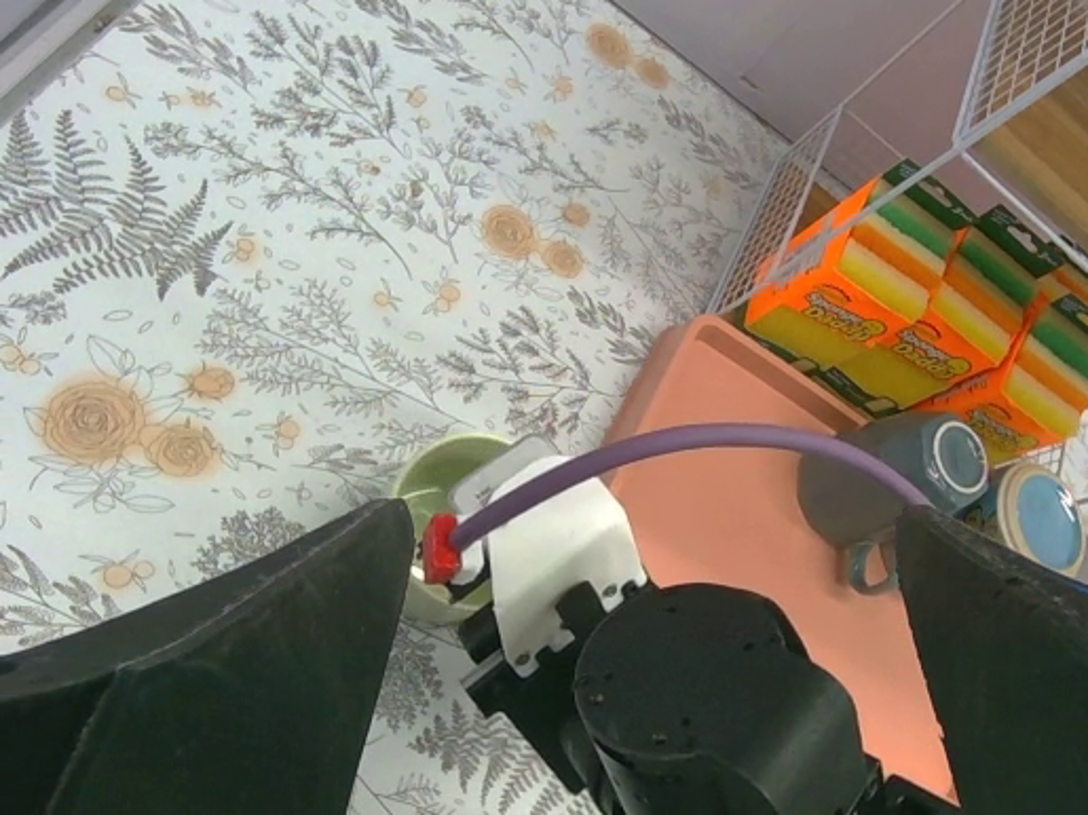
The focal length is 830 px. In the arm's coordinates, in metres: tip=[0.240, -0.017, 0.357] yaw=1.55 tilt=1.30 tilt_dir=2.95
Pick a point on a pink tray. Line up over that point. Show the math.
Pink tray: at (715, 516)
Spot straight below the gripper: (310, 664)
Offset right in the image ≈ 0.236 m
Offset up in the image ≈ 0.106 m
Image right, in the arm's axes = (cos(yaw), sin(yaw)) = (cos(1.55), sin(1.55)) = (0.021, 1.000)
Image up, in the arm's axes = (-sin(yaw), cos(yaw)) = (-1.000, 0.021)
Move = offset right × image right + offset up × image up = 0.236 × (0.021, 1.000) + 0.106 × (-1.000, 0.021) = (-0.101, 0.238) m
New position = tip + move = (0.240, -0.017) + (-0.101, 0.238) = (0.139, 0.221) m
Length of the move = √((-0.101)² + 0.238²) = 0.259 m
Lined up already (within 0.02 m)? 0.259 ≥ 0.02, so no
